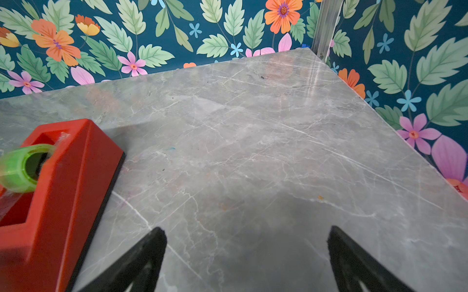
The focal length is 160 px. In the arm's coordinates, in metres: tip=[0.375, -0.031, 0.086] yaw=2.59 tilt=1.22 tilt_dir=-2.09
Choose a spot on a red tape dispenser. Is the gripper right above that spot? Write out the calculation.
Red tape dispenser: pixel (58, 192)
Going straight down, the gripper lands at: (249, 261)
Offset right in the image ≈ -0.162 m
Offset up in the image ≈ 0.038 m
Image right, in the arm's axes = (cos(yaw), sin(yaw)) = (cos(2.59), sin(2.59)) = (-0.852, 0.524)
Image up, in the arm's axes = (-sin(yaw), cos(yaw)) = (-0.524, -0.852)
Move = offset right · image right + offset up · image up = -0.162 · (-0.852, 0.524) + 0.038 · (-0.524, -0.852) = (0.118, -0.117) m
New position = tip + move = (0.375, -0.031) + (0.118, -0.117) = (0.493, -0.148) m
Distance to move = √(0.118² + (-0.117)²) = 0.166 m
Lined up (within 0.02 m)? 0.166 ≥ 0.02, so no
